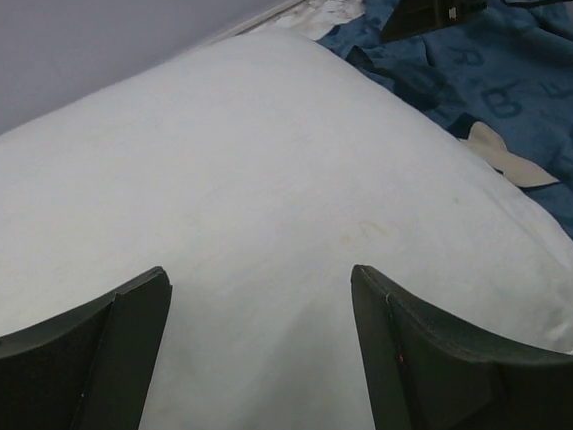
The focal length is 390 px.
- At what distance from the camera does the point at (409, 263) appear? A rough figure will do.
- 19 cm
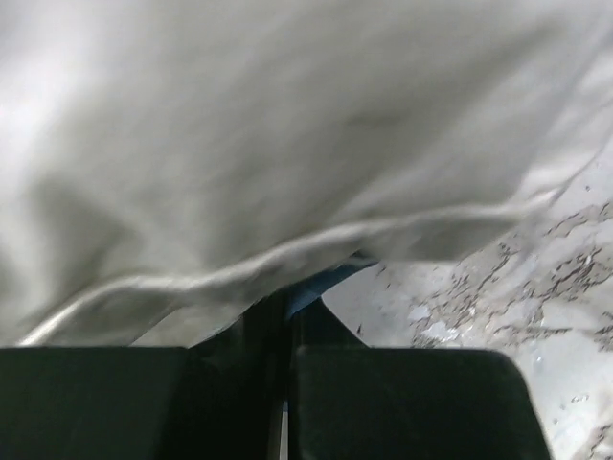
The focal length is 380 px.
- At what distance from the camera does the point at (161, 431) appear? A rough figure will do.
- 3 cm
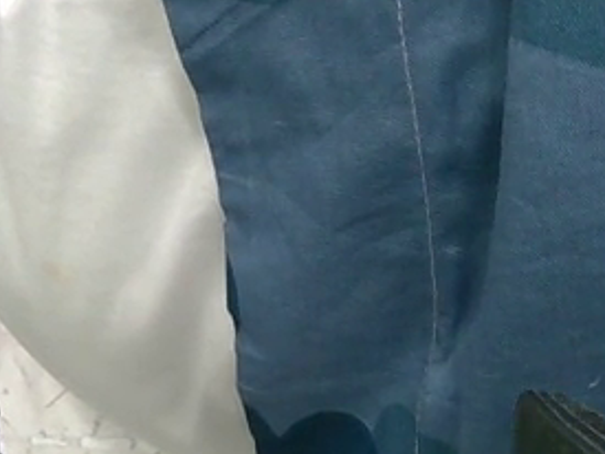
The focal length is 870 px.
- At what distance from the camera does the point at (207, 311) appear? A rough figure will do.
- 21 cm
